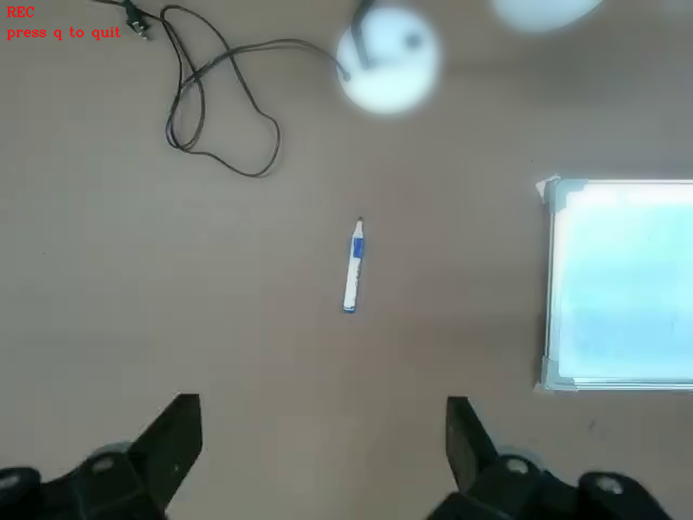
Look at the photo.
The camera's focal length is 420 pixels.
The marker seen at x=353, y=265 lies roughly 0.441 metres from the fingertips.
